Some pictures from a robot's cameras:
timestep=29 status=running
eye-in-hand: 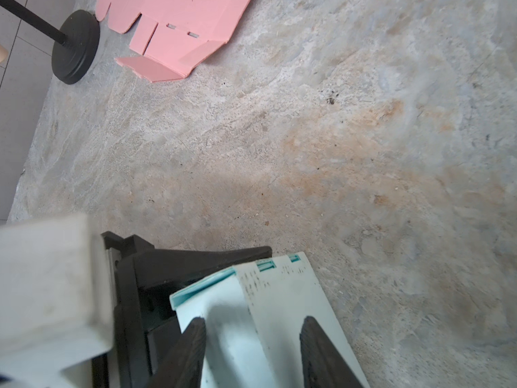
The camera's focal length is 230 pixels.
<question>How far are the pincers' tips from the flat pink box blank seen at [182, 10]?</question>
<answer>33.7 cm</answer>
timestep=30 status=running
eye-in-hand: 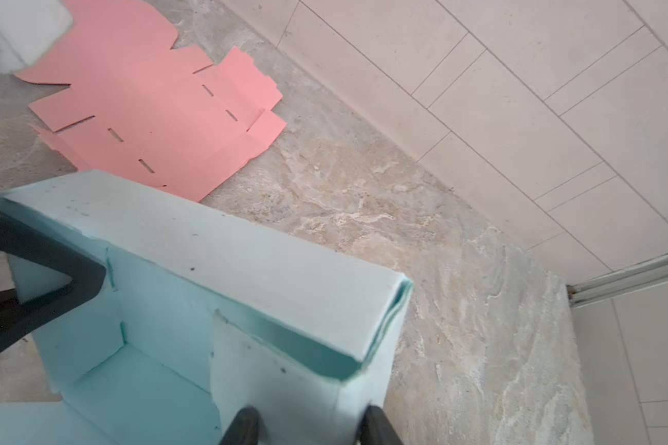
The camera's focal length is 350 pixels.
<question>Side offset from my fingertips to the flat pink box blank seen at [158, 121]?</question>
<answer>left: 16.6 cm</answer>
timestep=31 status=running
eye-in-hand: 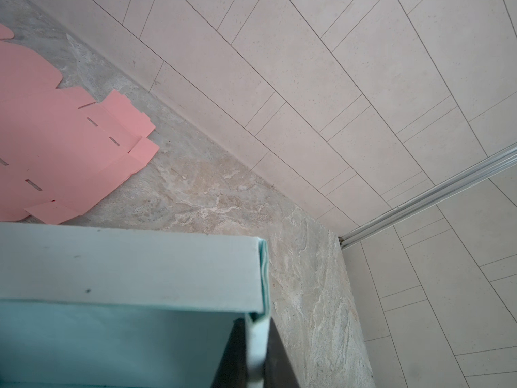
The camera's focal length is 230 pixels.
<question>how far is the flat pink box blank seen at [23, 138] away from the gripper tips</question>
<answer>39.8 cm</answer>
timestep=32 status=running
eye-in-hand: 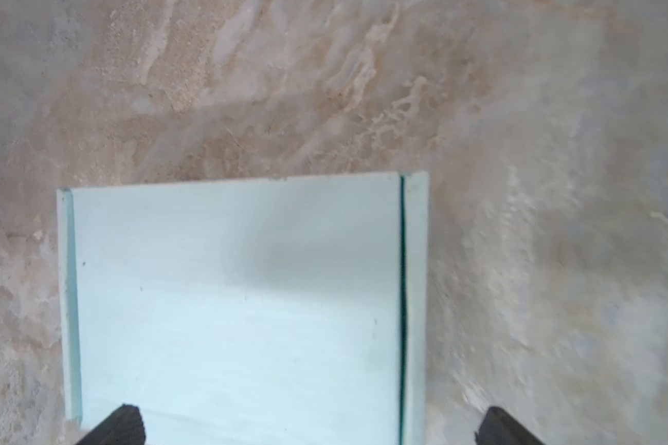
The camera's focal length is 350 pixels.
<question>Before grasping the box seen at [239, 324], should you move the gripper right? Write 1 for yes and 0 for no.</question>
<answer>0</answer>
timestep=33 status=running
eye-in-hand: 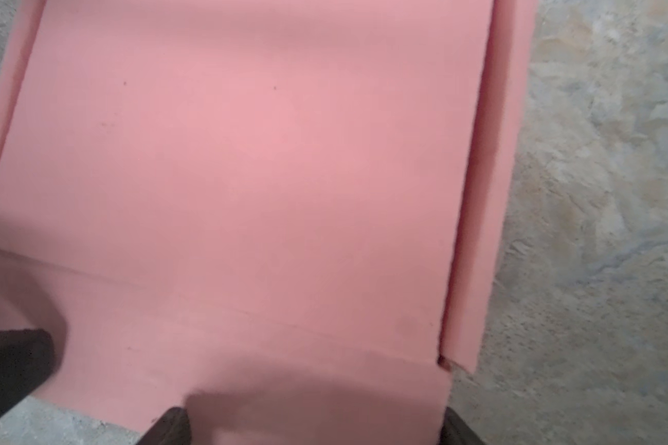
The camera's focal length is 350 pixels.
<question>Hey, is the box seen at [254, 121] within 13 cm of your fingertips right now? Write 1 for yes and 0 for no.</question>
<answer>1</answer>
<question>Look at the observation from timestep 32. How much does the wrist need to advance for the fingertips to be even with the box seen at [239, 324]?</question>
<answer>4.4 cm</answer>
